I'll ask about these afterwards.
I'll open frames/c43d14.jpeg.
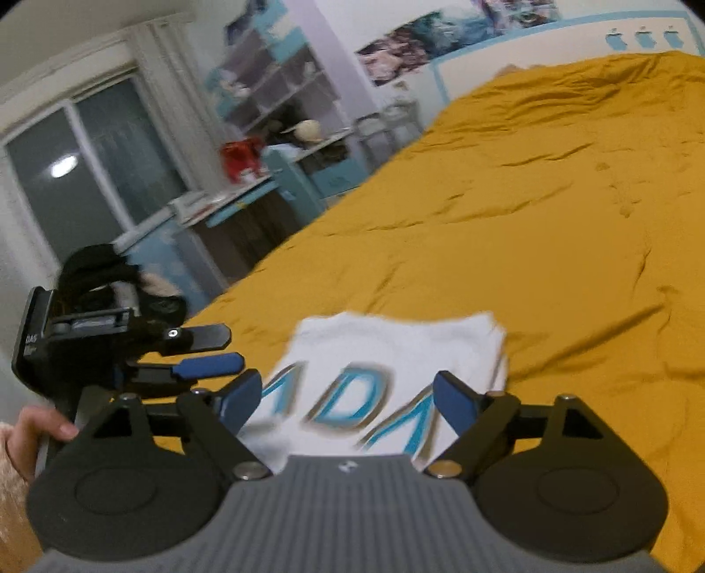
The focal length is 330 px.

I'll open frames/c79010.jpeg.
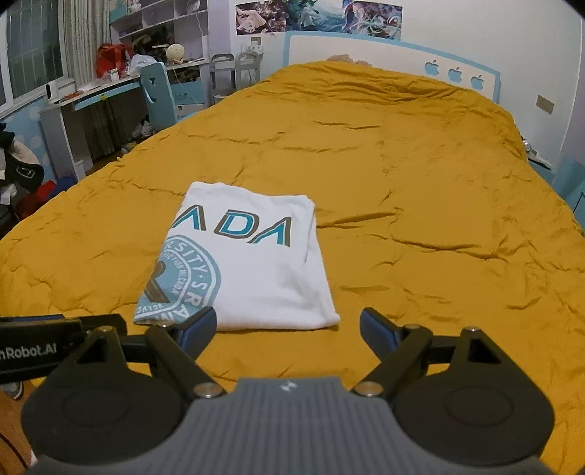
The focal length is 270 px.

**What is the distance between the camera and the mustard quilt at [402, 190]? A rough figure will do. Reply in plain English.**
The estimated depth of the mustard quilt at [402, 190] from the camera is 65 cm.

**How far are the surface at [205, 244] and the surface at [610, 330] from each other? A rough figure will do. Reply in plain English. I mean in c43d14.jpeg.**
Going straight from the surface at [205, 244] to the surface at [610, 330] covers 238 cm.

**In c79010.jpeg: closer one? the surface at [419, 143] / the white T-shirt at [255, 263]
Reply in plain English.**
Measured from the camera, the closer of the surface at [419, 143] and the white T-shirt at [255, 263] is the white T-shirt at [255, 263].

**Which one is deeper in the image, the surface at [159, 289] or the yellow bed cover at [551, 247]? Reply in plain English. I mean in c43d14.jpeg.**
Of the yellow bed cover at [551, 247] and the surface at [159, 289], the one sitting further away is the surface at [159, 289].

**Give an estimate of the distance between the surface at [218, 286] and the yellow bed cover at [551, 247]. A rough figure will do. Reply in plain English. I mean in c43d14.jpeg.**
distance from the surface at [218, 286] to the yellow bed cover at [551, 247] is roughly 222 cm

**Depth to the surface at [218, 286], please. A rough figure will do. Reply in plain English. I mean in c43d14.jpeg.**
The distance from the camera to the surface at [218, 286] is 223 cm.

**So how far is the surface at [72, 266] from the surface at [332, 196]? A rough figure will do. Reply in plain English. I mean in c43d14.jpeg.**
Between the surface at [72, 266] and the surface at [332, 196], the distance is 176 cm.

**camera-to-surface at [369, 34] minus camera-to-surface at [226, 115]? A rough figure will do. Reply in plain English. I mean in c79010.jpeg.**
From the camera, the surface at [369, 34] is more distant than the surface at [226, 115] by 40 cm.

